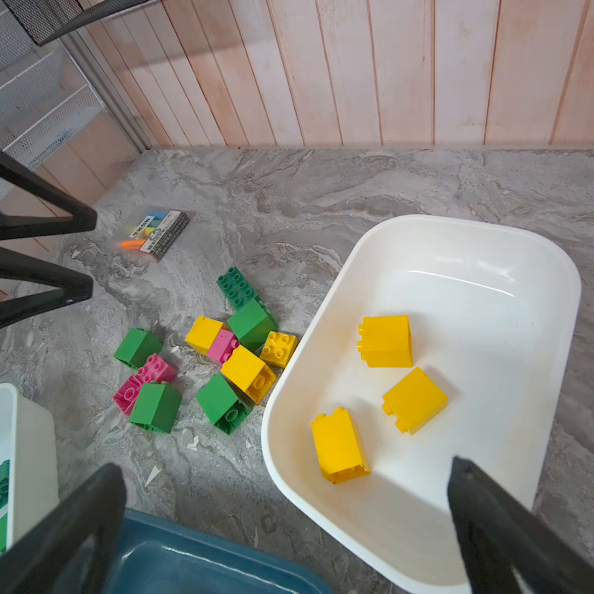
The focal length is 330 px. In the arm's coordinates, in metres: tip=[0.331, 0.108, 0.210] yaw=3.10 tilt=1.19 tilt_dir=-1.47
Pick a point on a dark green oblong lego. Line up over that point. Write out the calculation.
Dark green oblong lego: at (218, 399)
Spot straight below the gripper: (363, 533)
Error right in the picture ≈ -0.124 m
Error up in the picture ≈ 0.107 m
Picture right, in the arm's axes = (cos(yaw), sin(yaw)) = (cos(3.10), sin(3.10)) = (-0.999, 0.042)
Picture up, in the arm's axes = (-sin(yaw), cos(yaw)) = (-0.042, -0.999)
Move = error right · picture right + error up · picture up = -0.124 · (-0.999, 0.042) + 0.107 · (-0.042, -0.999) = (0.119, -0.112) m
Target = tip + move = (0.331, 0.108) + (0.119, -0.112) = (0.450, -0.004) m
Length of the move = √(0.119² + (-0.112)²) = 0.163 m
Lined up already (within 0.02 m)? 0.163 ≥ 0.02, so no
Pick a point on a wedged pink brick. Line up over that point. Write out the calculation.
Wedged pink brick: at (224, 343)
Spot straight below the gripper: (363, 533)
Error right in the picture ≈ -0.122 m
Error up in the picture ≈ 0.164 m
Picture right, in the arm's axes = (cos(yaw), sin(yaw)) = (cos(3.10), sin(3.10)) = (-0.999, 0.042)
Picture up, in the arm's axes = (-sin(yaw), cos(yaw)) = (-0.042, -0.999)
Move = error right · picture right + error up · picture up = -0.122 · (-0.999, 0.042) + 0.164 · (-0.042, -0.999) = (0.115, -0.169) m
Target = tip + move = (0.331, 0.108) + (0.115, -0.169) = (0.446, -0.061) m
Length of the move = √(0.115² + (-0.169)²) = 0.204 m
Lined up already (within 0.02 m)? 0.204 ≥ 0.02, so no
